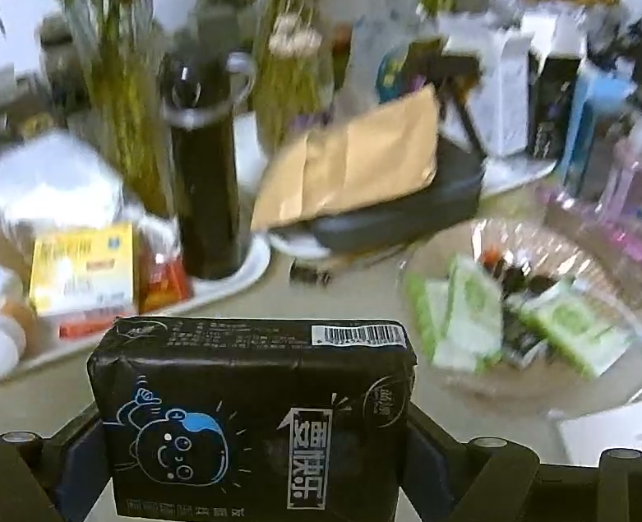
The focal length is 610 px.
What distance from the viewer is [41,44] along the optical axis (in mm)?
892

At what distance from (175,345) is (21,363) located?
0.502 metres

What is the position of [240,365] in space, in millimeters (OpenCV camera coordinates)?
(-14, 18, 105)

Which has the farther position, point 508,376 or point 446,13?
point 446,13

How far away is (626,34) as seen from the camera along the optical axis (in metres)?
0.768

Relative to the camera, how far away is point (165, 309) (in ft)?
1.959

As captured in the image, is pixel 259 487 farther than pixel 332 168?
No

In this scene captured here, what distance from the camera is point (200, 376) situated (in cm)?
10.5

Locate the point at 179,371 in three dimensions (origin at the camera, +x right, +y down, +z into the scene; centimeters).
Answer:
(-2.4, 1.9, 10.5)

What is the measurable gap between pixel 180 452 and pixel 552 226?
646 mm

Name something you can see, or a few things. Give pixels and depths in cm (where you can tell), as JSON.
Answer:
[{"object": "black flask", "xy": [203, 180], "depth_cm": 56.7}, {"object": "glass bowl", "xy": [437, 261]}]

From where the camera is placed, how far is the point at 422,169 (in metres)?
0.557

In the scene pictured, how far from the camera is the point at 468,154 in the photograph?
68.1cm

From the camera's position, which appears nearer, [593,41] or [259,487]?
[259,487]

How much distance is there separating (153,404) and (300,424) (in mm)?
27

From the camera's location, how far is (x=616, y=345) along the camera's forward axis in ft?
1.733

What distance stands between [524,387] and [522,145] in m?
0.384

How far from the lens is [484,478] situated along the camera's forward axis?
0.272 ft
